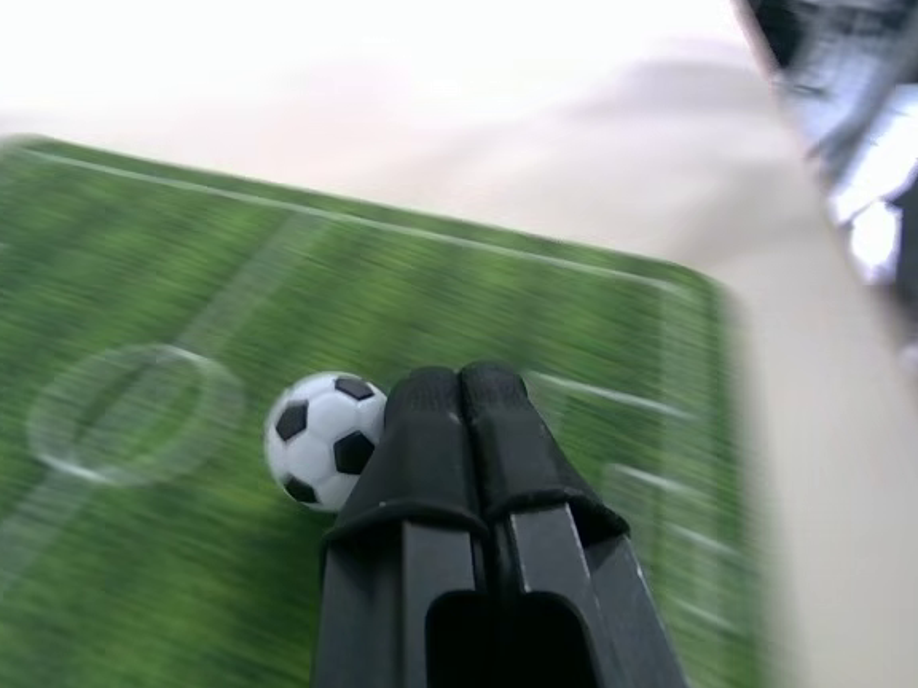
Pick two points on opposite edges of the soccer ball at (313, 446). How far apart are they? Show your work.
Physical size: about 2.2 cm
Edge pixels: (288, 492), (353, 374)
Size in pixels = sqrt((353 - 288)^2 + (492 - 374)^2) = 135 px
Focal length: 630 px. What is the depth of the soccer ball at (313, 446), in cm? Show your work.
Depth = focal length * physical size / size in pixels = 630 * 2.2 / 135 = 10.3 cm
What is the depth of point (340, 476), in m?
0.097
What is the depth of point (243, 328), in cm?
15.0
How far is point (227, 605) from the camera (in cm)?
10.0
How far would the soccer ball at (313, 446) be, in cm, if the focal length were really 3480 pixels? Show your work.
Depth = focal length * physical size / size in pixels = 3480 * 2.2 / 135 = 56.7 cm
